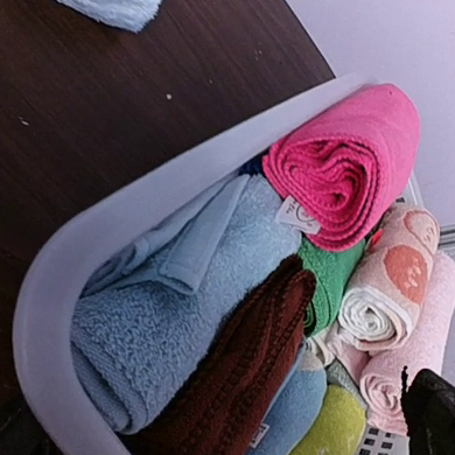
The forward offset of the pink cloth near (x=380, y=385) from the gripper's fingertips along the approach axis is 8.2 cm.
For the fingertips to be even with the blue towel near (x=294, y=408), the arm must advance 6.9 cm.
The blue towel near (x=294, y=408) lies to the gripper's right.
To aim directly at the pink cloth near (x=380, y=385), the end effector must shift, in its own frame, down.
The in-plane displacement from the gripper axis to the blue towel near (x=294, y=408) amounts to 3.3 cm right and 10.4 cm down.
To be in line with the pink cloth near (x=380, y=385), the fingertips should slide 8.9 cm right.
